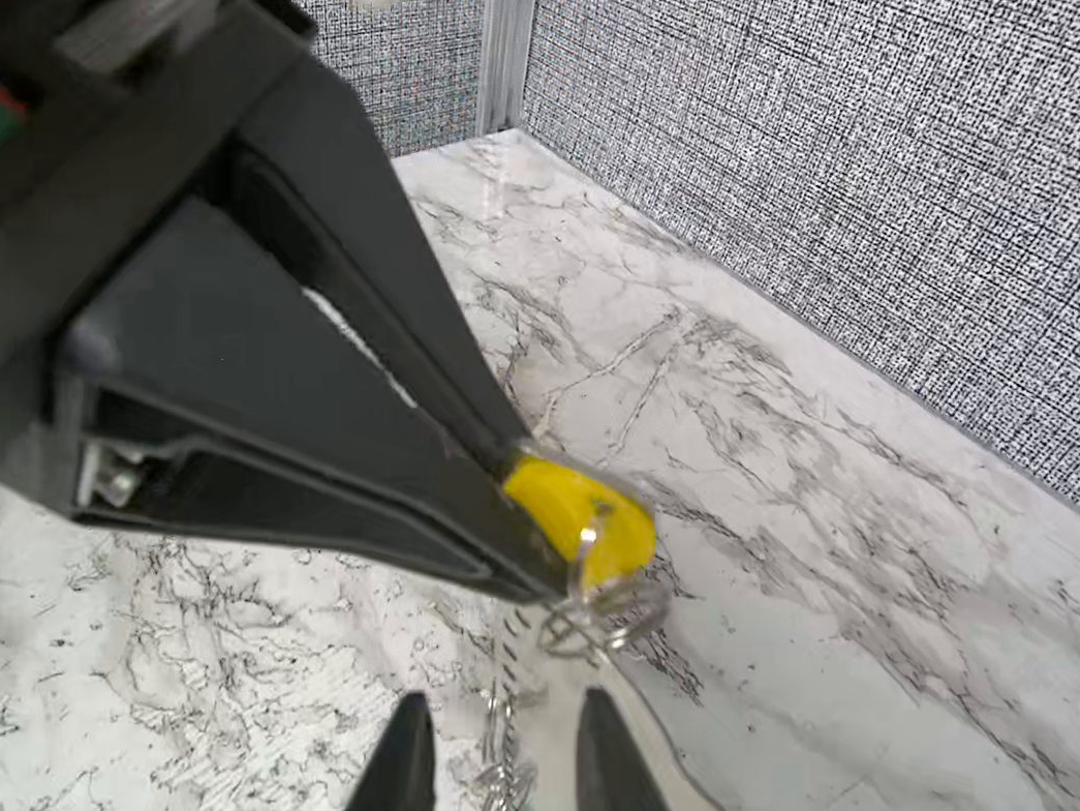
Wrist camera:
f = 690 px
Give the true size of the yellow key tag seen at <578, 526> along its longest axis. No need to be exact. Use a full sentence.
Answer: Physically, the yellow key tag seen at <578, 526> is about 0.02 meters in length.
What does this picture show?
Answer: A dark gripper is holding a small yellow object with metal rings attached above a white marble-patterned surface.
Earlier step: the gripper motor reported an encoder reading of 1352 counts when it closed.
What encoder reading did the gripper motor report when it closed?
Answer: It reported 1352 counts.
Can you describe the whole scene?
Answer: A large dark gripper reaches in from the left and pinches a yellow tag-like item with metal rings hanging from it. Below is a white surface with grey marble veining, bordered at the back by grey woven-looking panels. The tips of two dark fingers show at the bottom edge.
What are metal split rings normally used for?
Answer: Holding keys or tags together
